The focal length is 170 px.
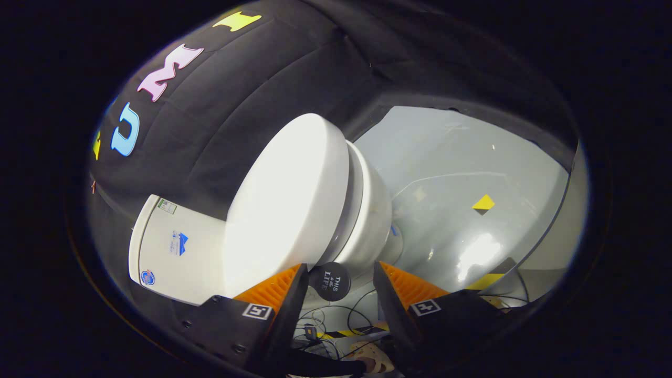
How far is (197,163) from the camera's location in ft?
1.899

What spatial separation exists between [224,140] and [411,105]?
34.96 inches

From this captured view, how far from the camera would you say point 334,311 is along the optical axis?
376mm

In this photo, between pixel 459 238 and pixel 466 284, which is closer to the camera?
pixel 466 284

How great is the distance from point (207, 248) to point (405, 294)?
1.615 ft

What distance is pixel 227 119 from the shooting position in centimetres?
53.8

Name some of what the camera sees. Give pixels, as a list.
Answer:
- seat (357, 210)
- white tank (173, 252)
- small black round knob (329, 281)

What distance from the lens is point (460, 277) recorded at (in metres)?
0.250

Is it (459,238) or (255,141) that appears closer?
(459,238)

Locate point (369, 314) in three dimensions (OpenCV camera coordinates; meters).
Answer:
(0.069, 0.327, 0.316)

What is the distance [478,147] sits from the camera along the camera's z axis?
383mm

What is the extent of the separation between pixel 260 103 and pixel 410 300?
2.660 feet

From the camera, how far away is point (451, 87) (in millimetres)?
469

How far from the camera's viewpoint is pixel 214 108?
47.3 centimetres

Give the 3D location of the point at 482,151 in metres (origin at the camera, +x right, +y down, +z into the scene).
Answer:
(0.422, -0.152, 0.364)

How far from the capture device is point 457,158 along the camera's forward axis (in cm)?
42.0

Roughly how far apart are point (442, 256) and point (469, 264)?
0.225ft

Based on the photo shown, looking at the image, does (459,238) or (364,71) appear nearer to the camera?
(459,238)
